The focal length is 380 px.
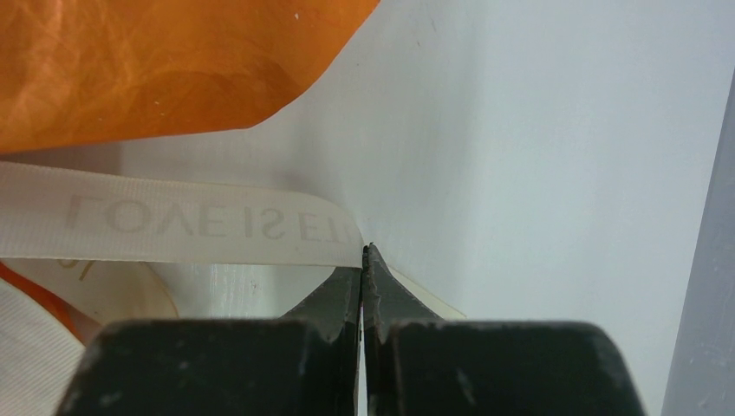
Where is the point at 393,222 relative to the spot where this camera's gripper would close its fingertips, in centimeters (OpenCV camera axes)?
(1.4, -1.1, 2.1)

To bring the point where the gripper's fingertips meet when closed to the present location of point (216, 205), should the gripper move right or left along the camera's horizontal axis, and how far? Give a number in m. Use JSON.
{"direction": "left", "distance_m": 0.051}

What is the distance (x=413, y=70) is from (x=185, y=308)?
13.4cm

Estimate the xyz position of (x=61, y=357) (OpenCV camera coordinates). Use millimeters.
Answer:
(-92, 45, 113)

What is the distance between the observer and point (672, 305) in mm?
280

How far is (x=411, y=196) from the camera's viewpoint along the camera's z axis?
17.3cm

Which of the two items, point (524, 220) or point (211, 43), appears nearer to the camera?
point (211, 43)

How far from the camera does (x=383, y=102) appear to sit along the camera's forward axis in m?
0.16

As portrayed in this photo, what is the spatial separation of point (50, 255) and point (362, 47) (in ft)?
0.42

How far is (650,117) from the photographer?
237 mm

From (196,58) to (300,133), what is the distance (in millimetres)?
79

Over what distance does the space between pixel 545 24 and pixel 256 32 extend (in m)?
0.18

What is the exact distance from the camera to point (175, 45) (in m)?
0.07

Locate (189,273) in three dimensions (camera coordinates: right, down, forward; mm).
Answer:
(-65, 24, 137)

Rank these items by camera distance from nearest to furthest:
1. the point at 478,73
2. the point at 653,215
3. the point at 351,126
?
the point at 351,126 → the point at 478,73 → the point at 653,215

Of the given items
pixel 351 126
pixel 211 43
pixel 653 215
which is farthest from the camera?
pixel 653 215

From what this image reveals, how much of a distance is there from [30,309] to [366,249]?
104mm

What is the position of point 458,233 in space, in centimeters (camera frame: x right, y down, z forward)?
(4.6, 1.2, 18.7)

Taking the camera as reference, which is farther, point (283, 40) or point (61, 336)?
point (61, 336)

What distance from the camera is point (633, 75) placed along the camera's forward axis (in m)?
0.23

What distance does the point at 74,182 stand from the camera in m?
0.12

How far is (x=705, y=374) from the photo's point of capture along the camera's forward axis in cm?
32.4

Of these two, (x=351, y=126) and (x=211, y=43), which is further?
(x=351, y=126)

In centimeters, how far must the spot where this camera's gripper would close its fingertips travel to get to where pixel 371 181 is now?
3.2

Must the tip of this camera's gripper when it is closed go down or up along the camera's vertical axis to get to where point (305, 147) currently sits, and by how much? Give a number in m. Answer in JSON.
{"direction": "up", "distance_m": 0.041}

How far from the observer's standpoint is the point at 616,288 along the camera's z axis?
24.8cm

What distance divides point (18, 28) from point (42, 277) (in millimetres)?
86
